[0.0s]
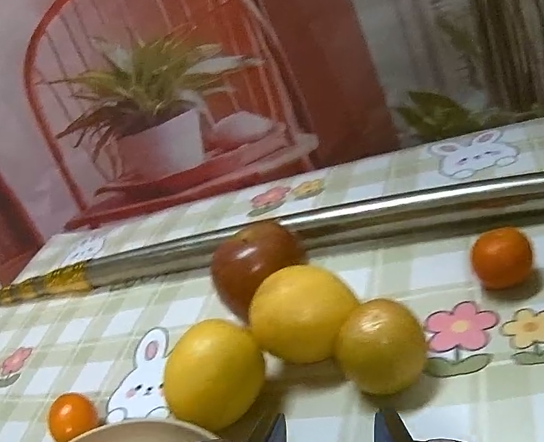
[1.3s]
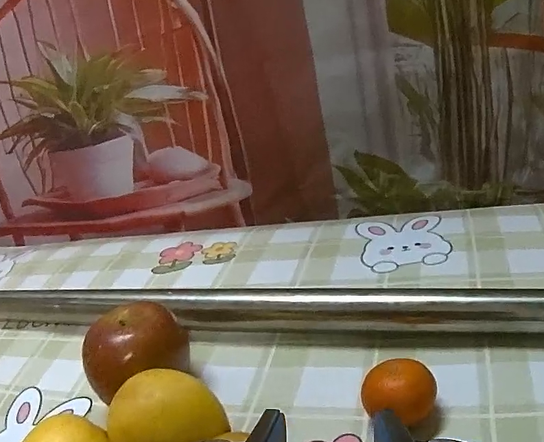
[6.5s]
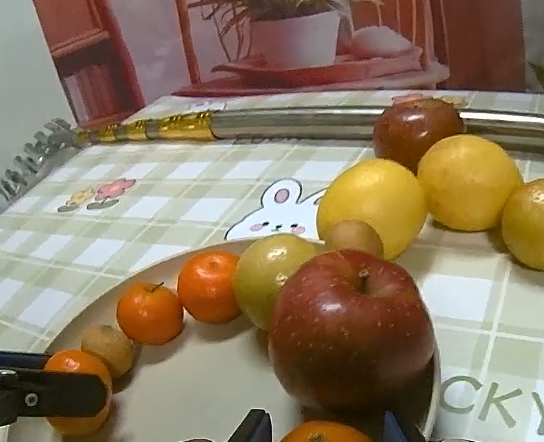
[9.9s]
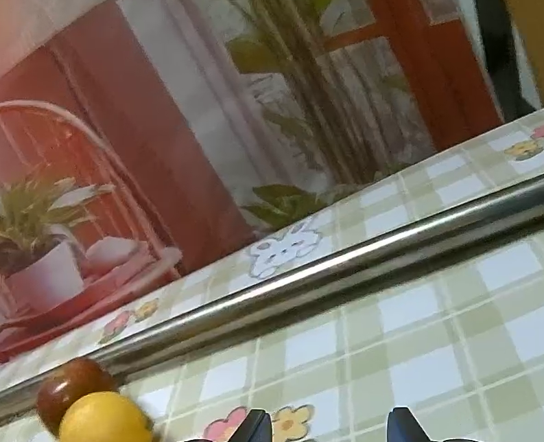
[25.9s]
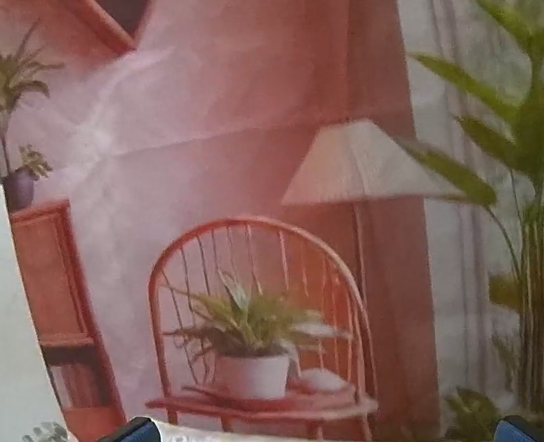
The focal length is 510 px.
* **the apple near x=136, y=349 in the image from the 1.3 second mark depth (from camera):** 268 mm
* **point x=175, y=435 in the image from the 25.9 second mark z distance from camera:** 783 mm
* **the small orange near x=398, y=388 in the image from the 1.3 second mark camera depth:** 229 mm
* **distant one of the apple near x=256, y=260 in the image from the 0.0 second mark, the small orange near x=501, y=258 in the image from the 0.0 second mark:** The apple
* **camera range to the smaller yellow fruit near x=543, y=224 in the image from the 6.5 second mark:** 228 mm
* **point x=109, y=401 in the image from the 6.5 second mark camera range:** 217 mm
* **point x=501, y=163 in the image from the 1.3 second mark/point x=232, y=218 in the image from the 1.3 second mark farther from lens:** Point x=232, y=218 in the image from the 1.3 second mark
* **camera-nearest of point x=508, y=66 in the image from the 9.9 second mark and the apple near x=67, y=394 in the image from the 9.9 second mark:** The apple near x=67, y=394 in the image from the 9.9 second mark
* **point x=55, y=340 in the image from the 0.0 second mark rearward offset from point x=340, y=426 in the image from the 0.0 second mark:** 205 mm
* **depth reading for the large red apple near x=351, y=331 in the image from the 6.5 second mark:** 167 mm
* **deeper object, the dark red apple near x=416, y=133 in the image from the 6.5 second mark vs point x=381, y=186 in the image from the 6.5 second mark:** The dark red apple near x=416, y=133 in the image from the 6.5 second mark
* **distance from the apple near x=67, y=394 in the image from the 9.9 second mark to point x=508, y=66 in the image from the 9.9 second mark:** 888 mm
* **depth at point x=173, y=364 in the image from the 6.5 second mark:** 250 mm
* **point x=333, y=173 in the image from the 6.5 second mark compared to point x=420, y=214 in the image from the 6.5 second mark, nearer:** Point x=420, y=214 in the image from the 6.5 second mark
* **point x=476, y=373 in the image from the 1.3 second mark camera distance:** 258 mm
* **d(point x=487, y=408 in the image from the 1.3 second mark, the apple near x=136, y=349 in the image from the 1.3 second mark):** 189 mm
